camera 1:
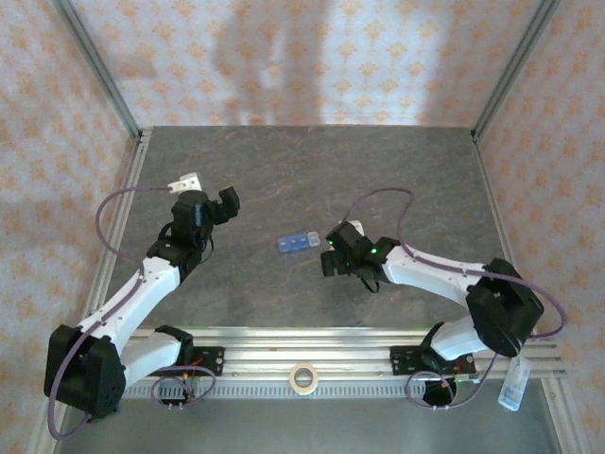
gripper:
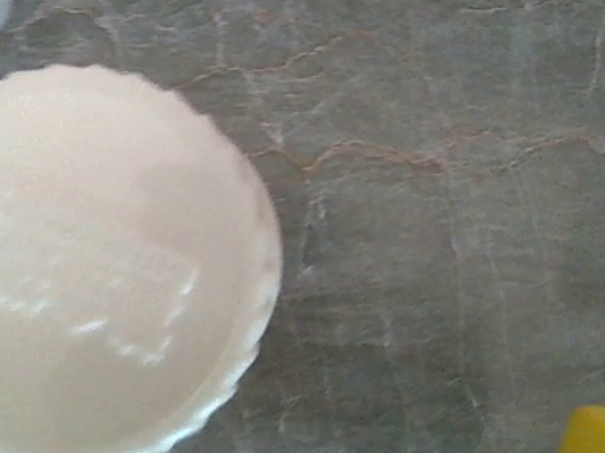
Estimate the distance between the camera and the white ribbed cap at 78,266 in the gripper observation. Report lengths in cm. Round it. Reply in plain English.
Approximately 6 centimetres.
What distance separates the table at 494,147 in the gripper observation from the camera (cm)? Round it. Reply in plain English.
The depth is 14 centimetres.
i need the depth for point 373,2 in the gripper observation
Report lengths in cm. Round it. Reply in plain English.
Its depth is about 14 centimetres.
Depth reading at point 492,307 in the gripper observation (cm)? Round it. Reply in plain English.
Maybe 14 centimetres.
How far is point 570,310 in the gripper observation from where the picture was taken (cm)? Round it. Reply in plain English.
Depth: 15 centimetres.
